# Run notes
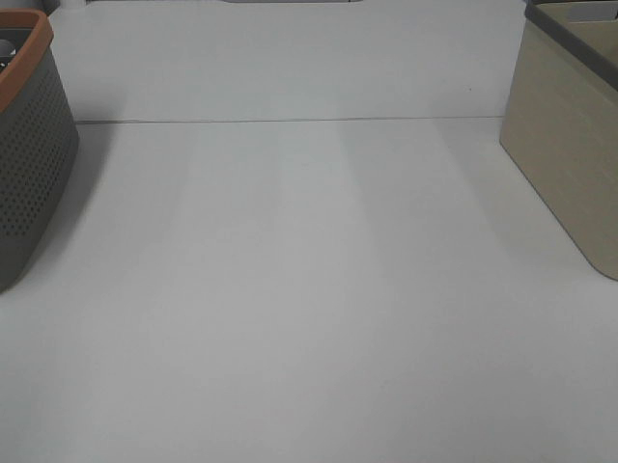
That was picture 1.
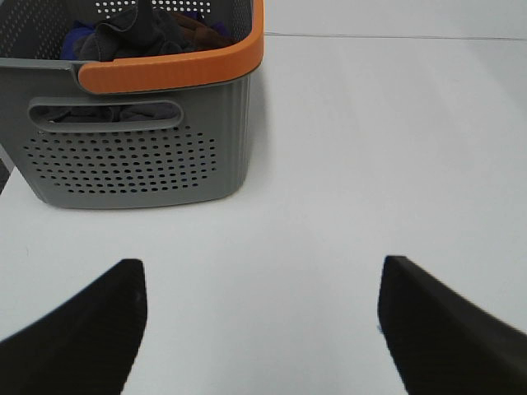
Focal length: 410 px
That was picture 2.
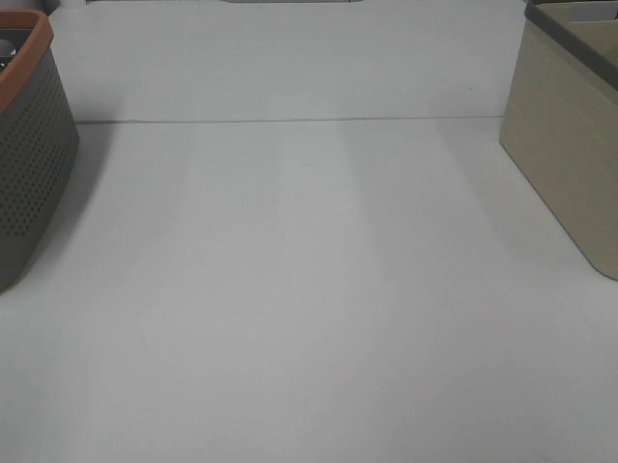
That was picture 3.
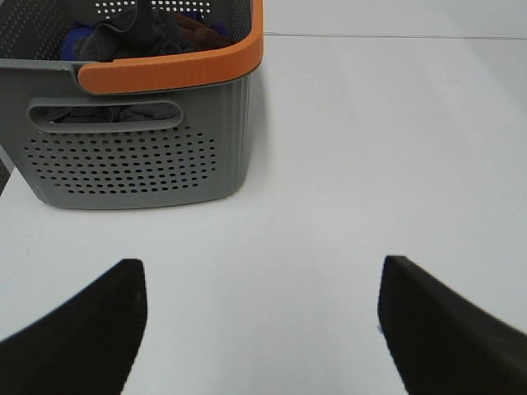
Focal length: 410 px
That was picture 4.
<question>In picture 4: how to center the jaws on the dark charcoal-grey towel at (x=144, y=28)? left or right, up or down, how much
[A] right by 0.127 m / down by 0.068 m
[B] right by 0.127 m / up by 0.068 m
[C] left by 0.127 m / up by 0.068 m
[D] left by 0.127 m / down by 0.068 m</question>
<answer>C</answer>
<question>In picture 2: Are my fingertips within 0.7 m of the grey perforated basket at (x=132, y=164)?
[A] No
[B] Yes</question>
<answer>B</answer>
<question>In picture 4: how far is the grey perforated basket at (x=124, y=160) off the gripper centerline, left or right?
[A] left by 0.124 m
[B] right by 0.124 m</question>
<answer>A</answer>
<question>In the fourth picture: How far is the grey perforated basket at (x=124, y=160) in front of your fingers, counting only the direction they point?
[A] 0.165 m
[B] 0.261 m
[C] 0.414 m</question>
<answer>B</answer>
